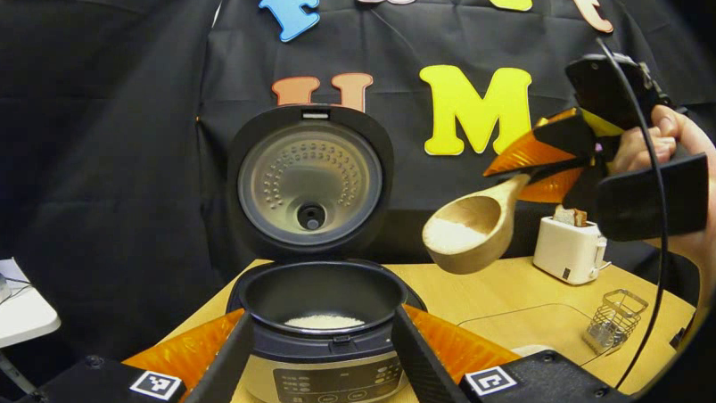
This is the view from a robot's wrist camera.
Please tell me the depth of the rice cooker near (322, 316) as seen from the camera.
a: 56.5 cm
b: 80.0 cm
c: 113.4 cm
d: 39.9 cm
d
Is the spot at pixel (432, 394) nearer the camera than the spot at pixel (281, 375), or is it the reverse?
a: the spot at pixel (432, 394)
b: the spot at pixel (281, 375)
a
how much further back is the spot at pixel (183, 214) compared to the spot at pixel (446, 40)
a: 11.4 cm
b: 5.3 cm
c: 24.5 cm
d: 52.9 cm
a
Camera-to-spot at pixel (129, 136) range?
a: 104.6 cm
b: 59.7 cm
b
Can you tell if the spot at pixel (262, 63) is more than 200 cm away from the camera?
a: Yes
b: No
b
Guess how far the spot at pixel (176, 272) is from the lens.
a: 39.7 cm
b: 75.8 cm
b
